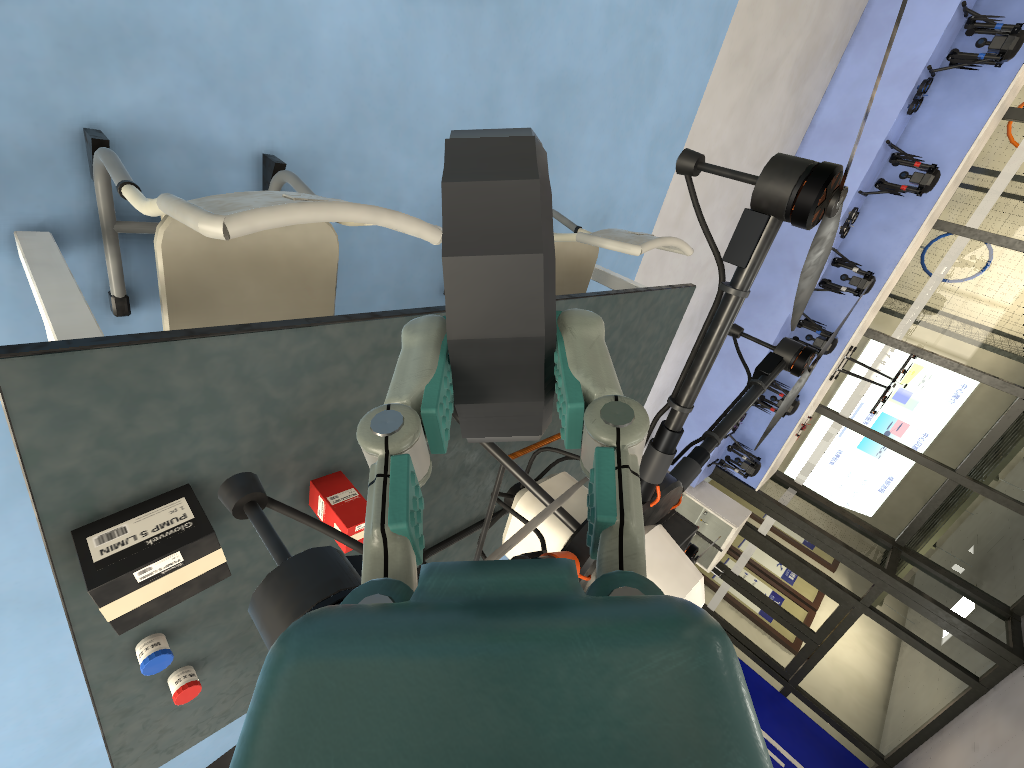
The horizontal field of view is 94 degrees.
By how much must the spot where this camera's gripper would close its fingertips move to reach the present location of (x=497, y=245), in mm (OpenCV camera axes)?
(-1, -25, -15)

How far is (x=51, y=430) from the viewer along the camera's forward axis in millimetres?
648

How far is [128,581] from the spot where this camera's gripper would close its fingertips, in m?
0.849

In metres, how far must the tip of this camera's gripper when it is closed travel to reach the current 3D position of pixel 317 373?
0.861

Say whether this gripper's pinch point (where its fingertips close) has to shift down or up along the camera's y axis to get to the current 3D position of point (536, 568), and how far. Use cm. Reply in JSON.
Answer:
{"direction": "down", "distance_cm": 3.0}

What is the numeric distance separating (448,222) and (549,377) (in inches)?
1.68

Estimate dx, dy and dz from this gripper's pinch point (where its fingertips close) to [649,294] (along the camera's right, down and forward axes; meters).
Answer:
(0.494, -0.315, 1.594)

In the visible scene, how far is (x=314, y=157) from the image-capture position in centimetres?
141.1

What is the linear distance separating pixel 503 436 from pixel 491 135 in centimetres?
8.1

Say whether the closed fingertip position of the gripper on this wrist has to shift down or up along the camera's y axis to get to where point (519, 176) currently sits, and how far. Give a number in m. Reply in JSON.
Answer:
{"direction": "up", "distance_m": 0.042}

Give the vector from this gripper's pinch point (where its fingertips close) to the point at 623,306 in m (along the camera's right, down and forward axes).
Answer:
(0.379, -0.257, 1.501)

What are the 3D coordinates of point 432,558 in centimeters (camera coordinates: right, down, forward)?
(-25.9, 56.8, 155.9)

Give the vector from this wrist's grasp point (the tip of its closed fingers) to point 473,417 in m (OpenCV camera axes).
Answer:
(-0.008, 0.014, 0.006)

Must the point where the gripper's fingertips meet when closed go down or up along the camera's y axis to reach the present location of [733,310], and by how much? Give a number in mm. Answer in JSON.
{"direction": "up", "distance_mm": 133}

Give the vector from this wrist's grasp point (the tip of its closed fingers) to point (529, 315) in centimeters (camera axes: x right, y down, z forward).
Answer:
(0.6, -1.0, -1.3)

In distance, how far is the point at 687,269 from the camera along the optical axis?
3.649 meters

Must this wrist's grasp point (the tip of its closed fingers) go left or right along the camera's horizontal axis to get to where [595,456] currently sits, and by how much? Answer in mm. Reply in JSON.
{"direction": "right", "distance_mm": 18}

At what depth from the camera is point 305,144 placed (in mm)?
1377

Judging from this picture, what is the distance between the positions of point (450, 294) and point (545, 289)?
0.84 inches

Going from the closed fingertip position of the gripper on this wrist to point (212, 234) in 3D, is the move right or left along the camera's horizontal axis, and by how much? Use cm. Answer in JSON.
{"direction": "left", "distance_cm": 38.9}
